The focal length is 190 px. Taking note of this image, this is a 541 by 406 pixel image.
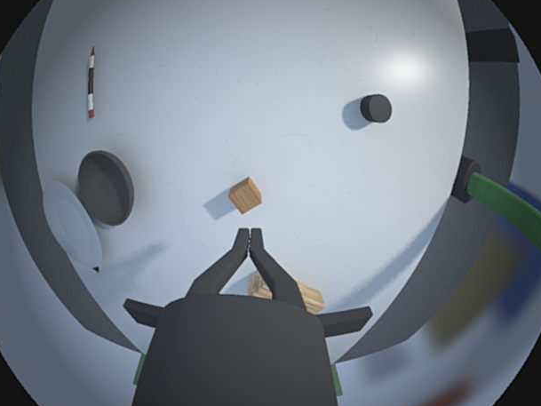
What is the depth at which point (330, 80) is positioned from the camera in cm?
16.8

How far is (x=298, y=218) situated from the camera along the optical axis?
23.8 cm

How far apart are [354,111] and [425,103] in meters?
0.13

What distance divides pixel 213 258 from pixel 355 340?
55.7 centimetres

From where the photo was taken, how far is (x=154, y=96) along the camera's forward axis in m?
0.16

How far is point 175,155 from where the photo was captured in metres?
0.19

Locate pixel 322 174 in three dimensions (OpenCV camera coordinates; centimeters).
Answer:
(6.1, -3.3, 21.5)

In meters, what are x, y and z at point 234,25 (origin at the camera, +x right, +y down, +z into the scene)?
(-0.036, -0.188, 0.134)

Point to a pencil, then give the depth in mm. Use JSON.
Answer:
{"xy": [91, 84], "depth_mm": 128}

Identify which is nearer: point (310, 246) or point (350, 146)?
point (350, 146)

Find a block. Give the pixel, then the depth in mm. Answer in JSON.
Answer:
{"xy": [245, 195], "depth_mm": 192}

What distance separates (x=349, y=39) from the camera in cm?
14.5

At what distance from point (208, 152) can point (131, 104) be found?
11.9 centimetres

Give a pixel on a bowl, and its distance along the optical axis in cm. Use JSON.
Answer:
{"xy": [106, 187], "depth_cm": 19.3}

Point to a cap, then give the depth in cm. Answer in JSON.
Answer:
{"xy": [376, 108], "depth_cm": 16.4}

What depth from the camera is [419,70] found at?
0.16 meters

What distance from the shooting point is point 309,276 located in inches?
11.31

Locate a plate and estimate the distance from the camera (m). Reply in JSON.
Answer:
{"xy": [71, 225], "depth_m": 0.212}

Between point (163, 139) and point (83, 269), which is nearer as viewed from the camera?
point (163, 139)

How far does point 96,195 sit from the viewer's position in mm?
188

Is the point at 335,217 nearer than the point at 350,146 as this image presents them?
No

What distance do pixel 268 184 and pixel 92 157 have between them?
23.3cm
